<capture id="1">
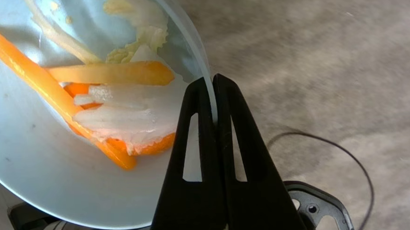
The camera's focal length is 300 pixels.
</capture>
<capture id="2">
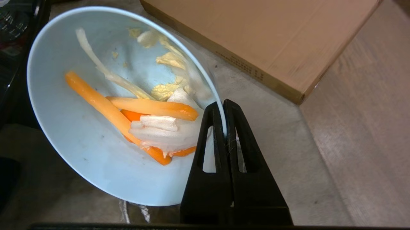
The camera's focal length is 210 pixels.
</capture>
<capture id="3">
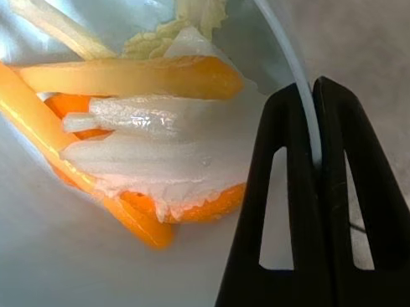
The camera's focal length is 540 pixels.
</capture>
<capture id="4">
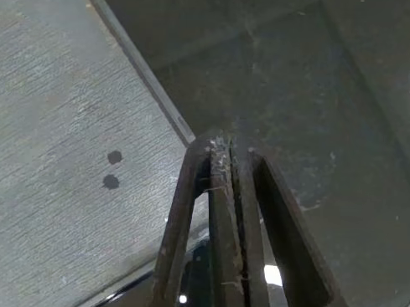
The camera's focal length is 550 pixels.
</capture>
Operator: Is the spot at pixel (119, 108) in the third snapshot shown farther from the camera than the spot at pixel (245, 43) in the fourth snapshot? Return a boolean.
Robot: False
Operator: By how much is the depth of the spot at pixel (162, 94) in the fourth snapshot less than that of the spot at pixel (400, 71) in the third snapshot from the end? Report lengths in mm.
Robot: 366 millimeters.
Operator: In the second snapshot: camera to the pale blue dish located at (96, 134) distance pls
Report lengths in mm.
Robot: Approximately 156 millimeters.
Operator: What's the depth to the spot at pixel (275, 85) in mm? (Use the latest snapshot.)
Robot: Approximately 289 millimeters.
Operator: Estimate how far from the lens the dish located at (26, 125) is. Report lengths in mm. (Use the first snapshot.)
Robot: Approximately 145 millimeters.
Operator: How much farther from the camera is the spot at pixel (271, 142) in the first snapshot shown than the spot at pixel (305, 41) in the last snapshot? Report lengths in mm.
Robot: 538 millimeters.
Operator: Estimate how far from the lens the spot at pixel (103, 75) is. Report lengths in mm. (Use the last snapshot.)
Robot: Approximately 282 millimeters.
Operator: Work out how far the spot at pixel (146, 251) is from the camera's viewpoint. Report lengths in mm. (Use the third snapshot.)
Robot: Approximately 158 millimeters.
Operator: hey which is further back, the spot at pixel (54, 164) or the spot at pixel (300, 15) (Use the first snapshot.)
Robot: The spot at pixel (300, 15).
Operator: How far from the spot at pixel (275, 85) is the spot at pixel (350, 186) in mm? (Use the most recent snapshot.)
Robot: Approximately 64 millimeters.
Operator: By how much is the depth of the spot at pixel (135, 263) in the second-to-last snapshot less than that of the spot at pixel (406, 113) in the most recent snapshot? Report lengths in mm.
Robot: 130 millimeters.
